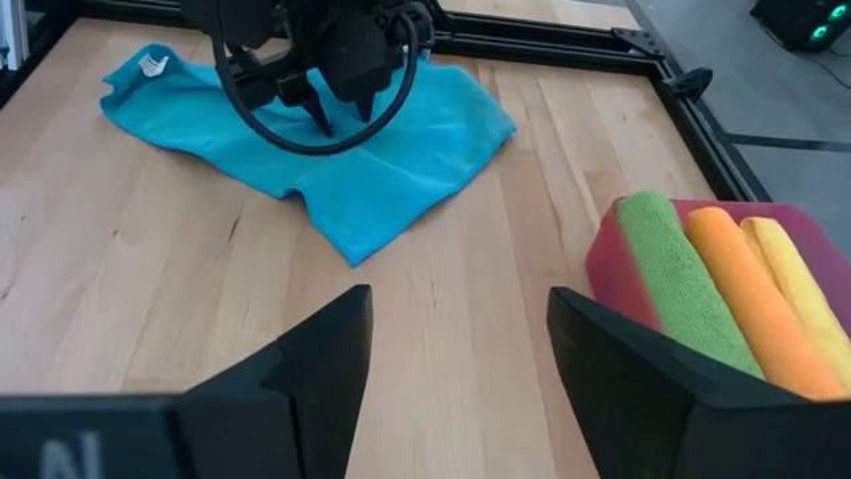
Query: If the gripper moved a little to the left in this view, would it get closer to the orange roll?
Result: no
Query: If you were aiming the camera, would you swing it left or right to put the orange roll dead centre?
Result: right
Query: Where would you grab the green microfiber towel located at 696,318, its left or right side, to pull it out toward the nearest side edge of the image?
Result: right
